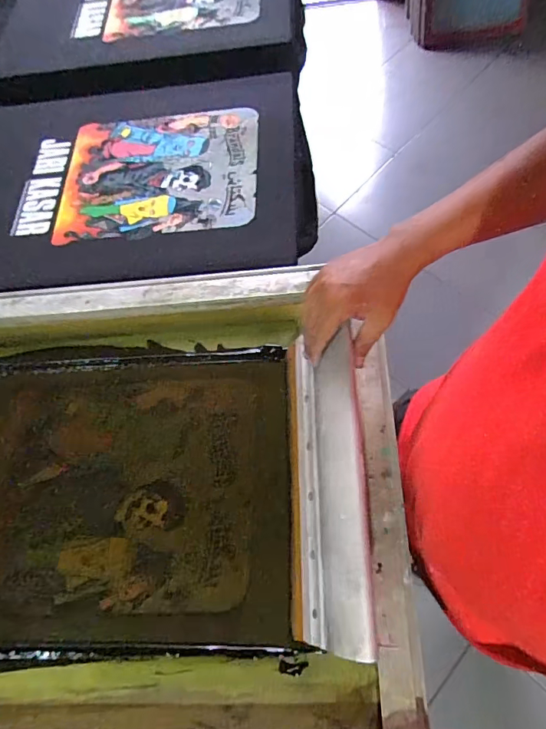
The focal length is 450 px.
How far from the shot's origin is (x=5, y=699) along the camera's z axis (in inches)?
19.30

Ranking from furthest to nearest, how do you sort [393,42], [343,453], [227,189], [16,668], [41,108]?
[393,42] > [41,108] > [227,189] > [16,668] > [343,453]

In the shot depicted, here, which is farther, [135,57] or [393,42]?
[393,42]

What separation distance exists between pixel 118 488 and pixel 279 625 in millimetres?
237

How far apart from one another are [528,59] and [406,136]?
55.0 cm

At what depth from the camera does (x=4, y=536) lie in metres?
0.559

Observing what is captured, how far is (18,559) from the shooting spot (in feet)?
1.789

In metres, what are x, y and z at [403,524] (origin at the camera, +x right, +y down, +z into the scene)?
(0.134, 0.159, 0.458)

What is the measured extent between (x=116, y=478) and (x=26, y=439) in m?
0.132

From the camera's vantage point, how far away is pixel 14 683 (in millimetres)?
494

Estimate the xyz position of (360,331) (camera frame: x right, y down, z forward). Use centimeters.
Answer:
(8.9, -3.4, 44.6)

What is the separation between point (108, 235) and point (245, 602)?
534 millimetres

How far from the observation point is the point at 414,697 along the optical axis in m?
0.408

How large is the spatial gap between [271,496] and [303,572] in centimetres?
9.4

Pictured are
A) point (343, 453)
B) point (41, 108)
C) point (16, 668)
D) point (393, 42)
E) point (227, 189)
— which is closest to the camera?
point (343, 453)

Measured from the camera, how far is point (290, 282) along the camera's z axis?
577mm

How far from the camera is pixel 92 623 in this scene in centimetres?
50.4

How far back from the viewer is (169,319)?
2.006 ft

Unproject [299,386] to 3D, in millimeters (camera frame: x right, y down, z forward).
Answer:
(32, 23, 508)

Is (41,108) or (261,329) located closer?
(261,329)

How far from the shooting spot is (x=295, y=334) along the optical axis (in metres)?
0.562

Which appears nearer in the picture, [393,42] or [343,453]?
[343,453]

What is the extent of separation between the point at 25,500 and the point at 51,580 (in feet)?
0.326
